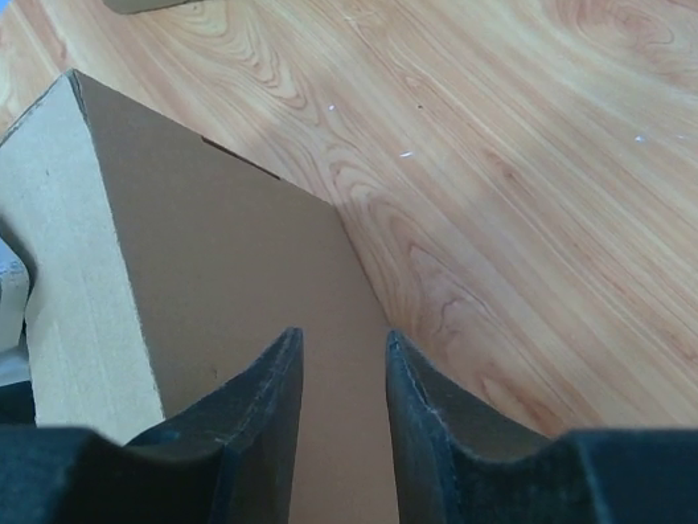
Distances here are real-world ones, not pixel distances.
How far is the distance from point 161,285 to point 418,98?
8.82 inches

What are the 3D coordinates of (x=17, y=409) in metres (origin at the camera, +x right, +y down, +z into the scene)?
(-0.149, 0.066, 0.228)

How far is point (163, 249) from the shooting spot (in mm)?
157

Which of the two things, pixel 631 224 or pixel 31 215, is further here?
pixel 631 224

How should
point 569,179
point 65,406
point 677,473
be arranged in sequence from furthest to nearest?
point 569,179 → point 65,406 → point 677,473

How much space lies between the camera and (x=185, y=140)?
20.2cm

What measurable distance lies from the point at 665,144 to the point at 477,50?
0.12m

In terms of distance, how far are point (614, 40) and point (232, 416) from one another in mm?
295

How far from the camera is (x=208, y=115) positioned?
38.2 centimetres

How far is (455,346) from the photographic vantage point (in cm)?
28.4

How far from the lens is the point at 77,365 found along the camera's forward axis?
14.7cm

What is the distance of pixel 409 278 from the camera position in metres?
0.30

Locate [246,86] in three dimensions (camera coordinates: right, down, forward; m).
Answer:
(-0.074, -0.126, 0.373)

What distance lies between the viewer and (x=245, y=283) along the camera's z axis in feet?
0.61

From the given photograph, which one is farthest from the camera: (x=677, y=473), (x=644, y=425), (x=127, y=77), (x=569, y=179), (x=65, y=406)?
(x=127, y=77)

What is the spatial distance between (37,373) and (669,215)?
0.28m

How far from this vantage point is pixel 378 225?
314mm

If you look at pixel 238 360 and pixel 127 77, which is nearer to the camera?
pixel 238 360

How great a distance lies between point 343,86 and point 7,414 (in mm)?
264

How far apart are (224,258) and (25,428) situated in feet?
0.49

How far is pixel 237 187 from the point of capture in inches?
8.61

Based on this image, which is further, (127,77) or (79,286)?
(127,77)

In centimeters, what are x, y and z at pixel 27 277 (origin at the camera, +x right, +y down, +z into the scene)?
(-10.3, 0.5, 16.2)
